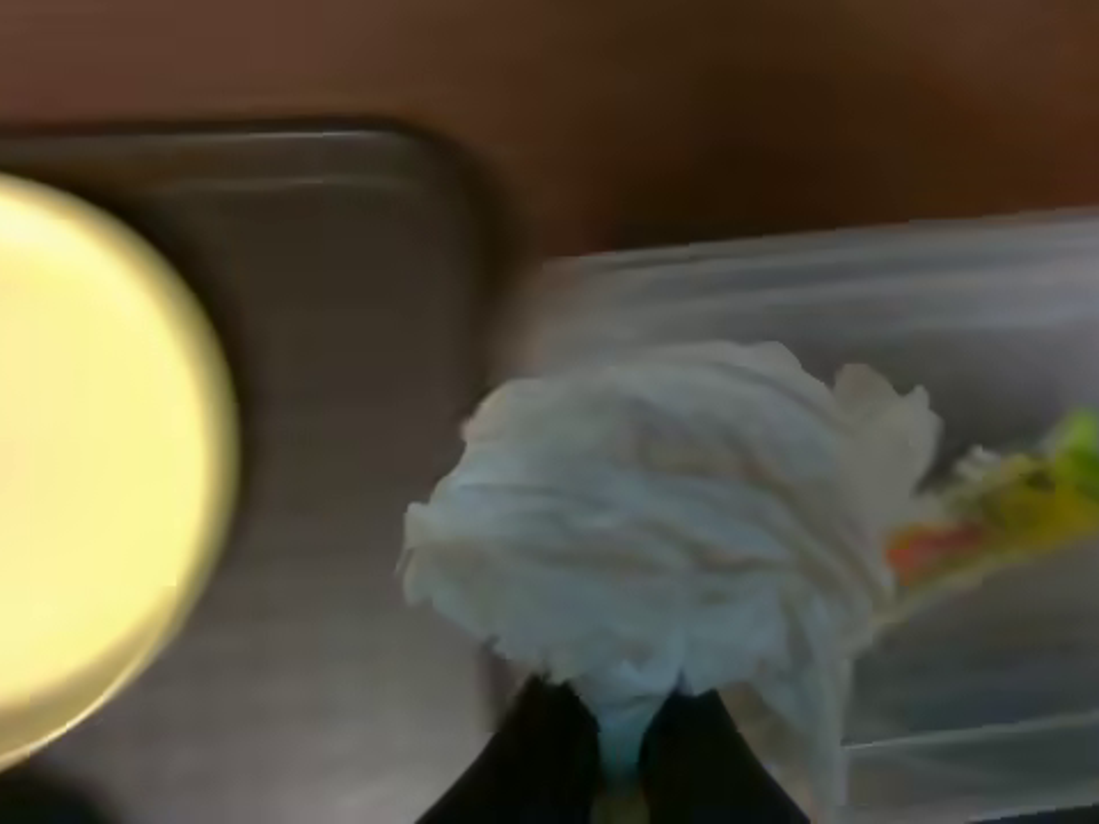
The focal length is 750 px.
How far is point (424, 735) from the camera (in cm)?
24.7
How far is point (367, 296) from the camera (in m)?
0.259
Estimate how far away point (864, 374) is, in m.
0.271
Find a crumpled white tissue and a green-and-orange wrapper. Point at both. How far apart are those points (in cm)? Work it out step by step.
Crumpled white tissue: pixel (662, 527), depth ≈ 9.0 cm
Green-and-orange wrapper: pixel (1003, 504), depth ≈ 26.6 cm
Offset in the image plane ≈ 13.7 cm
Depth offset = 26.6 - 9.0 = 17.6 cm
Total distance = sqrt(offset in the image plane^2 + depth offset^2) = sqrt(13.7^2 + 17.6^2) = 22.3 cm
